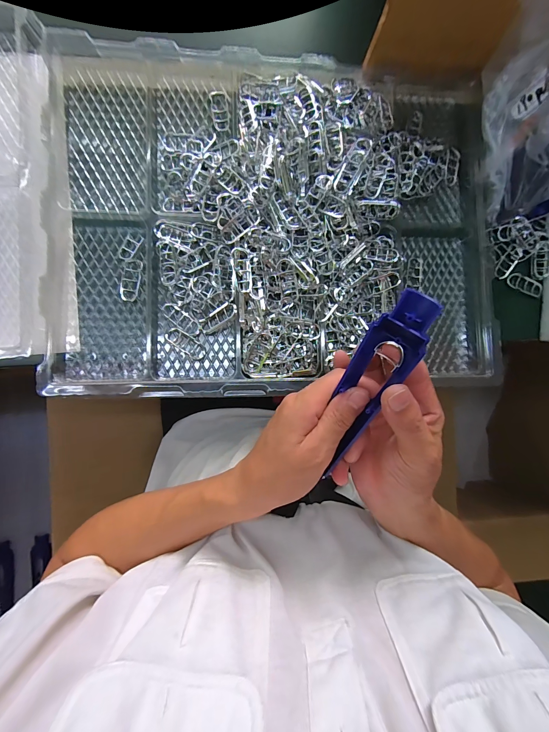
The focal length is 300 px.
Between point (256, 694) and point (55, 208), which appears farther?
point (55, 208)

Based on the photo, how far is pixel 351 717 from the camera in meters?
0.184

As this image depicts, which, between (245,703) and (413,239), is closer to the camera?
(245,703)

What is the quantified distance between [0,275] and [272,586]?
453mm

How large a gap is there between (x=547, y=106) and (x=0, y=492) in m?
1.134

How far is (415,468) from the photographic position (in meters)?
0.225

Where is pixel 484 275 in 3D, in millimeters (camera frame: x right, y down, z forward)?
(279, -120, 402)

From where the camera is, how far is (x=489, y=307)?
39.3cm

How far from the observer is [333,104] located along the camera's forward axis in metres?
0.382

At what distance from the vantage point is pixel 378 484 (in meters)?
0.256

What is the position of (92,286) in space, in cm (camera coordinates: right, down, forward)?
(-22.2, -9.8, 37.0)

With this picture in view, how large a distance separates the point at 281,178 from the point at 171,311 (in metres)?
0.208

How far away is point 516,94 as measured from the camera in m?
0.384

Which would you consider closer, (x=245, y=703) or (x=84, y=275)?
(x=245, y=703)

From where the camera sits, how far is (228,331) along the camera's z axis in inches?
15.27

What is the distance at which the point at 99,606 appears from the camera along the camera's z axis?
0.800 ft

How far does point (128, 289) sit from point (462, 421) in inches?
52.14

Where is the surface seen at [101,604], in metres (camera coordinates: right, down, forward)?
(-0.140, 0.194, 0.245)

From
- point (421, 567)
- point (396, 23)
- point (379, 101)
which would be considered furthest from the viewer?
point (379, 101)

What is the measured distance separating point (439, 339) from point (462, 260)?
0.379 feet

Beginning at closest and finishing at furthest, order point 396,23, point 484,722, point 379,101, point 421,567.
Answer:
point 484,722 < point 421,567 < point 396,23 < point 379,101

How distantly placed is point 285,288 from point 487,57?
0.395 metres

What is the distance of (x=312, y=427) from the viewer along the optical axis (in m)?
0.237
